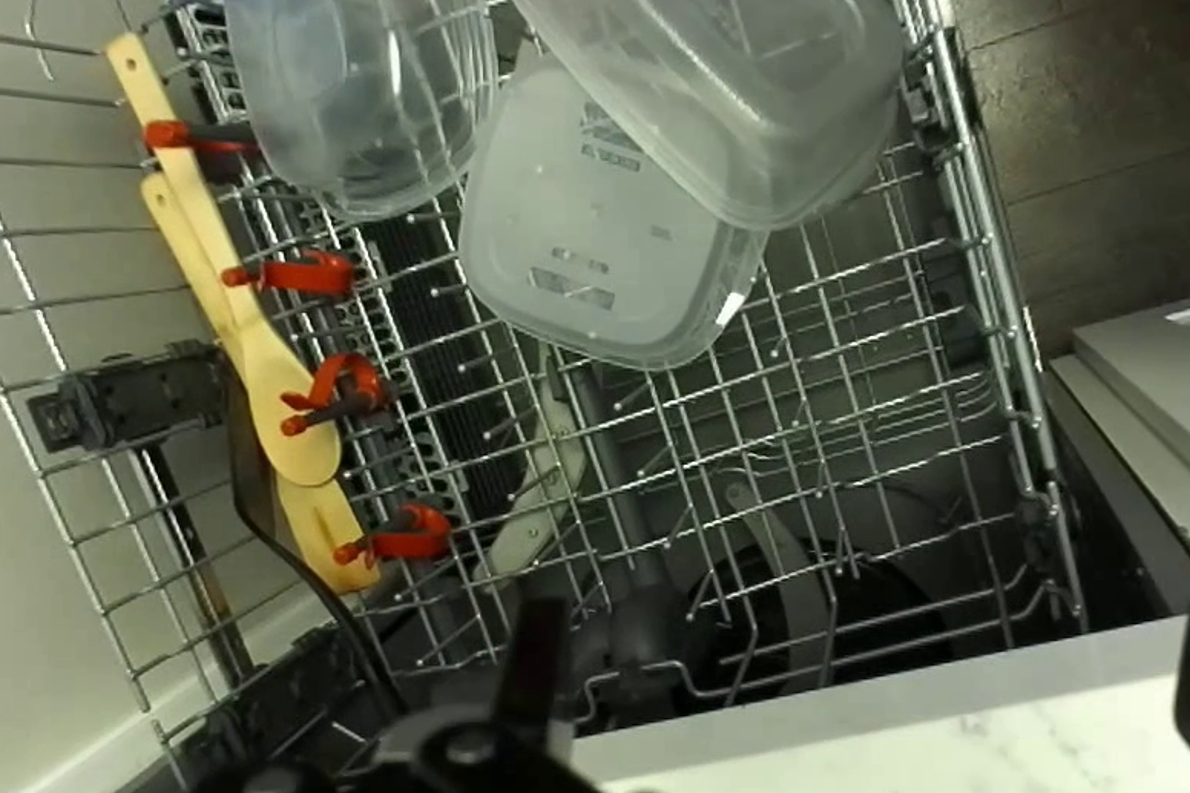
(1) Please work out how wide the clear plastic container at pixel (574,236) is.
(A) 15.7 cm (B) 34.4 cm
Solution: A
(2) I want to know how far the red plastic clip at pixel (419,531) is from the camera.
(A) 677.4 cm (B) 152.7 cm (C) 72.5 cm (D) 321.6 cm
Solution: C
